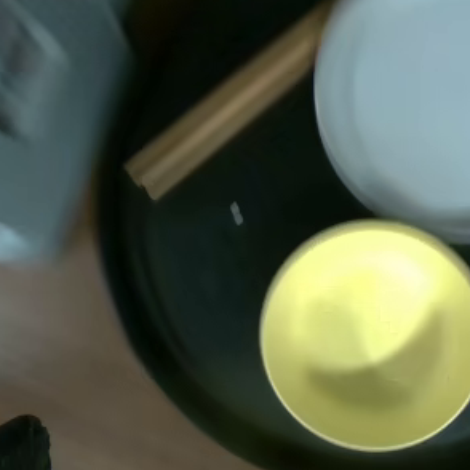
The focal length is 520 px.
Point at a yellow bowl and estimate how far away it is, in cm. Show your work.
Location: (376, 326)
Endpoints: (294, 254), (456, 416)
Size in the image = sqrt((456 - 294)^2 + (416 - 254)^2) = 229 px
Physical size: about 12.2 cm
Depth = focal length * physical size / size in the image = 520 * 12.2 / 229 = 27.7 cm
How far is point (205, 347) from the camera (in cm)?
33.8
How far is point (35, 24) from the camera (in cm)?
28.9
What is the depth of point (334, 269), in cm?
30.1
